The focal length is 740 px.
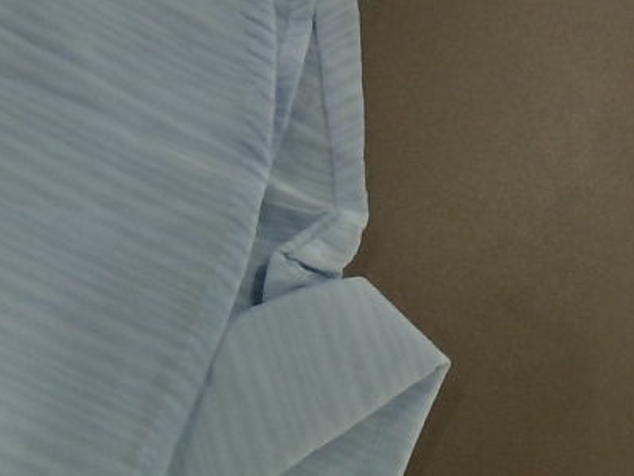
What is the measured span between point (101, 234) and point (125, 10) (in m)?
0.069

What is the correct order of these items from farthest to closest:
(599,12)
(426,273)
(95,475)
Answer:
(599,12) > (426,273) > (95,475)

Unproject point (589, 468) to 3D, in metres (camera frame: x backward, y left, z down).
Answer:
(-0.218, -0.084, 0.071)

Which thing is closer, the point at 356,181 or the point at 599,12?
the point at 356,181

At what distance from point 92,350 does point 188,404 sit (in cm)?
3.0

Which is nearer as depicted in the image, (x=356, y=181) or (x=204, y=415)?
(x=204, y=415)

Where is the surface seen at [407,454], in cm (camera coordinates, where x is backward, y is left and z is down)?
(-21.1, -2.6, 6.3)

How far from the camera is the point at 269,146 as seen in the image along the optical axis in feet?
0.760

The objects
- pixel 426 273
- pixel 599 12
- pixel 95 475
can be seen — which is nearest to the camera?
pixel 95 475

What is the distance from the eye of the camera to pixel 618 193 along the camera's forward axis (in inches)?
9.41

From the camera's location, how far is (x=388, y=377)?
212 mm

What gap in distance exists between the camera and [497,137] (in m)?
0.240

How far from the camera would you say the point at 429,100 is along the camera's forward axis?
0.241 m

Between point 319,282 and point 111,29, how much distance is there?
0.098 m

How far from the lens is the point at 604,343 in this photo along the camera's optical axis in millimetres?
227

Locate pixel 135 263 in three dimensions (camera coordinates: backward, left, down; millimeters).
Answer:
(-219, 52, 8)

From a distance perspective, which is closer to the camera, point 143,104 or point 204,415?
point 204,415

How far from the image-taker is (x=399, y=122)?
0.238m

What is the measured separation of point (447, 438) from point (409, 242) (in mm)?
61

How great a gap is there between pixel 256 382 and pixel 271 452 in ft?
0.066

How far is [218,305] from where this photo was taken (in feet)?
0.715

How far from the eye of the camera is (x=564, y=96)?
245 mm

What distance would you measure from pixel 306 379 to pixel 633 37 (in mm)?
164
